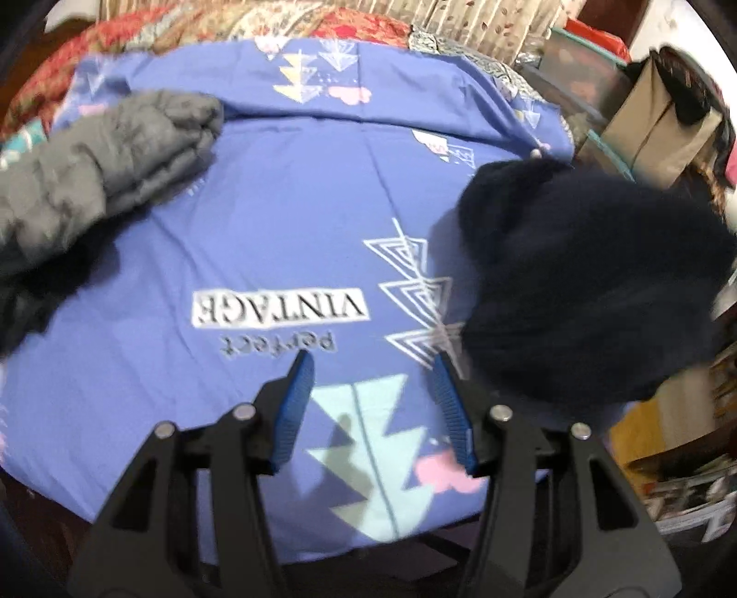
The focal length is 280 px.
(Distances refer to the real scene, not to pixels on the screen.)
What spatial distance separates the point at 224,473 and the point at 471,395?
0.077m

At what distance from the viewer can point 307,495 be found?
0.172m

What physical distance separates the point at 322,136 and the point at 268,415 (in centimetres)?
46.8

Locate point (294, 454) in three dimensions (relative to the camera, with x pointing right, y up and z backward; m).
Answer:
(-0.060, -0.126, -0.189)

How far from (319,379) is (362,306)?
85 millimetres

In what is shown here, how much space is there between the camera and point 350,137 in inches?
17.47

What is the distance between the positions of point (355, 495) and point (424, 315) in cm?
18.9

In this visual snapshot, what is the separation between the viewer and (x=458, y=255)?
355mm

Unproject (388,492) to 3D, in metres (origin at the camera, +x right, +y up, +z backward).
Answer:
(0.013, -0.161, -0.187)

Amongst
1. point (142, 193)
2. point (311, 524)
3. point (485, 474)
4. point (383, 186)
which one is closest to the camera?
point (485, 474)

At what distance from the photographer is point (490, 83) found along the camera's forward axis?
49.7 centimetres

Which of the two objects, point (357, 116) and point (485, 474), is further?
point (357, 116)

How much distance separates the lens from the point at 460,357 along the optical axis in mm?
275

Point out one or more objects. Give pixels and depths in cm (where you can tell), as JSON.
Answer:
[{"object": "patterned quilt", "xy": [207, 23]}, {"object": "grey quilted jacket", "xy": [92, 166]}, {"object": "dark navy fluffy garment", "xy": [589, 275]}, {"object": "blue patterned bedsheet", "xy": [286, 221], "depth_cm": 31.2}]

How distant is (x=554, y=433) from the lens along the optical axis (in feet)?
0.220

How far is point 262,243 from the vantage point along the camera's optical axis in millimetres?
287

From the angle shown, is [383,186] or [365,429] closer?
[365,429]

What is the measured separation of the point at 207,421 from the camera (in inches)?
7.12
